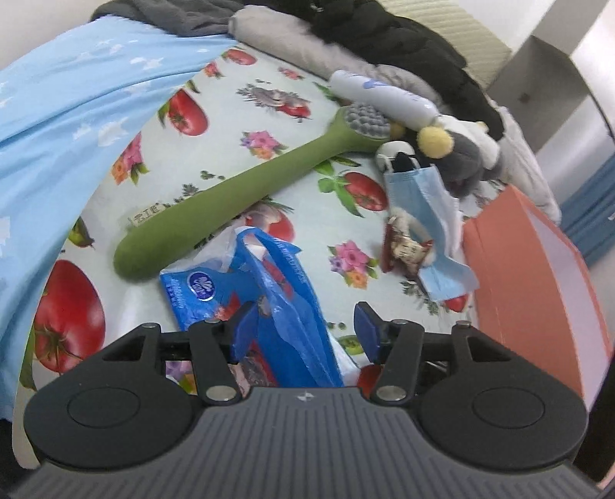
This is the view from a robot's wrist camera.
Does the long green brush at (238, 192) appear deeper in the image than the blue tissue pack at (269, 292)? Yes.
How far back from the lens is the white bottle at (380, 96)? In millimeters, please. 430mm.
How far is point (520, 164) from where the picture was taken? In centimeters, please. 74.3cm.
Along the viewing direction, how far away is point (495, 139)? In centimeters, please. 59.0cm.
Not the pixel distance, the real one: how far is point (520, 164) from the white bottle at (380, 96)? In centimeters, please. 66.8cm.
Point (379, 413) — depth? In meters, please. 0.052m.
